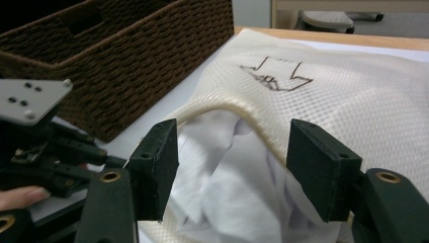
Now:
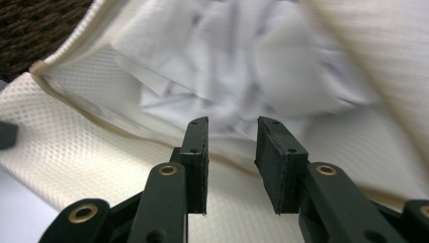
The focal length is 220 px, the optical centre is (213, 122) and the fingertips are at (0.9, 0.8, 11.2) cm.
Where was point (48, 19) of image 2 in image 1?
[126, 94]
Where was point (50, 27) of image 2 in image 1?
[127, 100]
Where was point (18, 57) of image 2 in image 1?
[106, 121]
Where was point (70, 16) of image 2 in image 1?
[142, 95]
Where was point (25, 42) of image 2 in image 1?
[112, 110]
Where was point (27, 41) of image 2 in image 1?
[113, 109]
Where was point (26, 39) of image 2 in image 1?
[112, 109]
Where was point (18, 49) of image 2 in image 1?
[107, 115]
